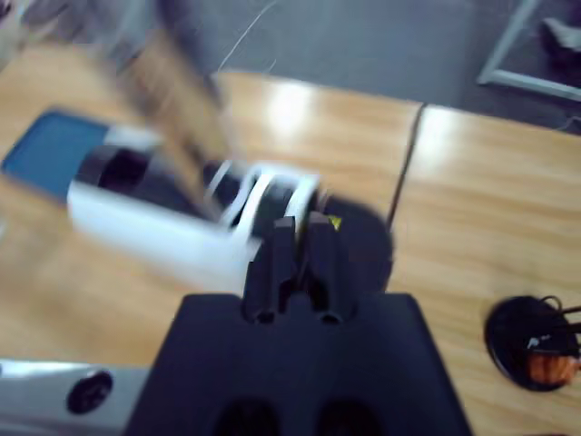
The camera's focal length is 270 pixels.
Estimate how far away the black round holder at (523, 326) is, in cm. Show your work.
Real size: about 9.4 cm
Edge pixels: (495, 362), (562, 328)
Apparent size = sqrt((562 - 495)^2 + (362 - 328)^2) = 75 px
Depth = focal length * real size / apparent size = 270 * 9.4 / 75 = 33.8 cm
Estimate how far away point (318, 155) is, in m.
0.46
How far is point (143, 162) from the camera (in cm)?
21.3
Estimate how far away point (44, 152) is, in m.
0.51
